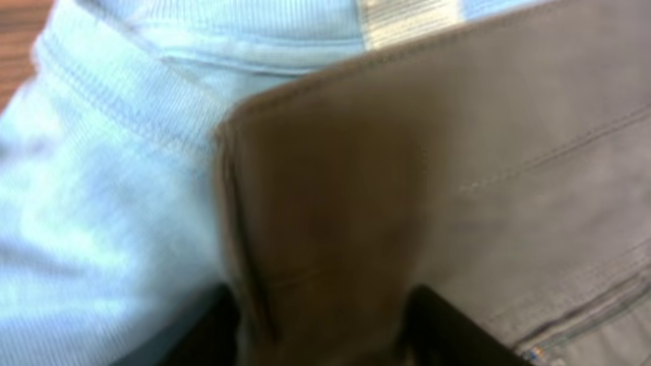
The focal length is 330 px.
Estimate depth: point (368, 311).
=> roughly 9cm
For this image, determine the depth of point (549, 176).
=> roughly 11cm
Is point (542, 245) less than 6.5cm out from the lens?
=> nope
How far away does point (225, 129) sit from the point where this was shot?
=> roughly 8cm
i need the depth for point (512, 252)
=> roughly 11cm
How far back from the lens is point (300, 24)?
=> roughly 9cm
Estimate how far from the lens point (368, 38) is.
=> roughly 9cm
